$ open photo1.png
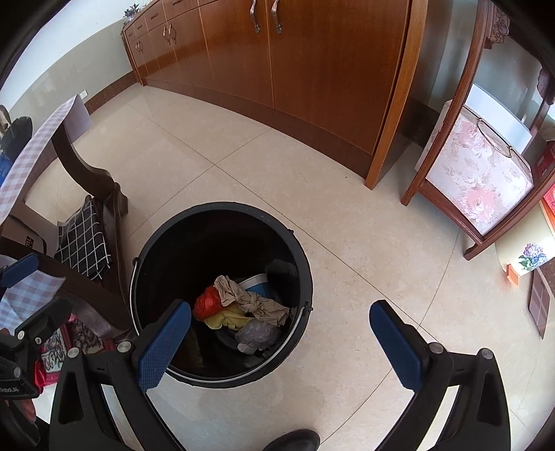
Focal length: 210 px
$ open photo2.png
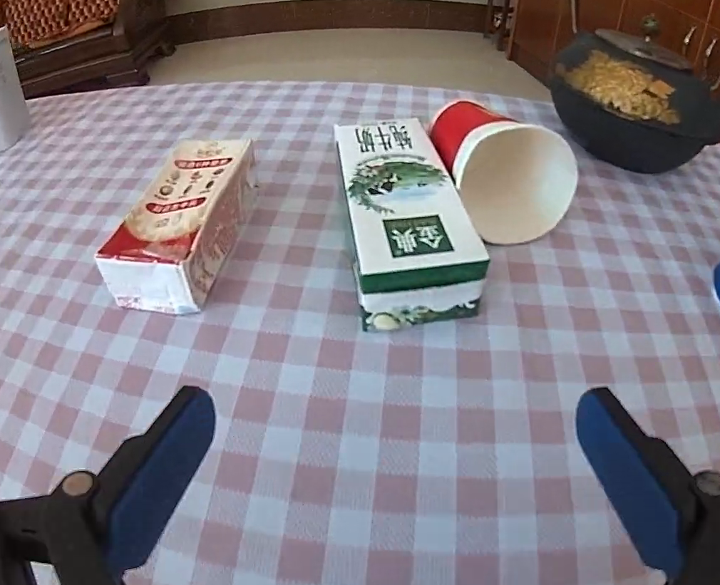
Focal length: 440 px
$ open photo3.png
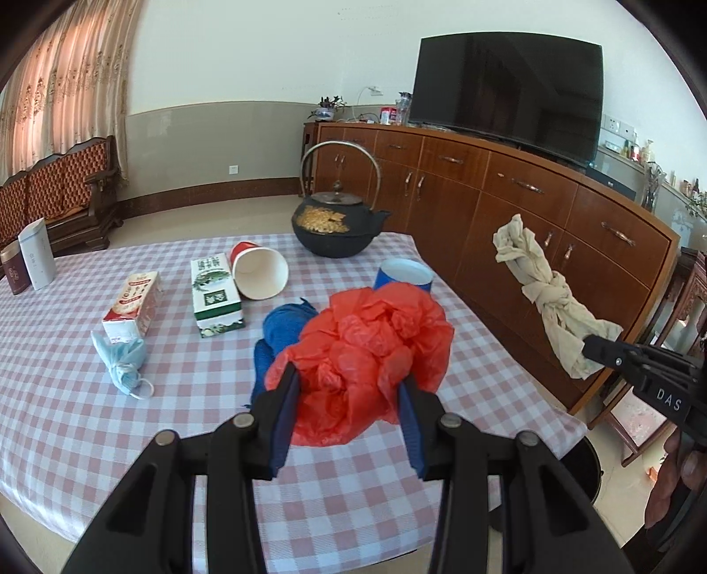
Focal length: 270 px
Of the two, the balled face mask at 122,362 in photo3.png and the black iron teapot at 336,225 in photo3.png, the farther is the black iron teapot.
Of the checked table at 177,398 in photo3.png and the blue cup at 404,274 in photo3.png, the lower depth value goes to the checked table.
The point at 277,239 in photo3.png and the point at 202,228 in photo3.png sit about 60.5 in from each other.
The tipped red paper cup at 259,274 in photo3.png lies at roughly 12.9 in from the camera.
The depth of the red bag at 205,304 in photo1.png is 14.7 in.
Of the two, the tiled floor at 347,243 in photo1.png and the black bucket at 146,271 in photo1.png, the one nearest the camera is the black bucket.
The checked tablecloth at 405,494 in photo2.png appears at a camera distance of 5.6 in.
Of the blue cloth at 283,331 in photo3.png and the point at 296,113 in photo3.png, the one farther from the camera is the point at 296,113 in photo3.png.
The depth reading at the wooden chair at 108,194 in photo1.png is 20.6 in.
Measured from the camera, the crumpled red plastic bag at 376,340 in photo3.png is 4.1 in away.
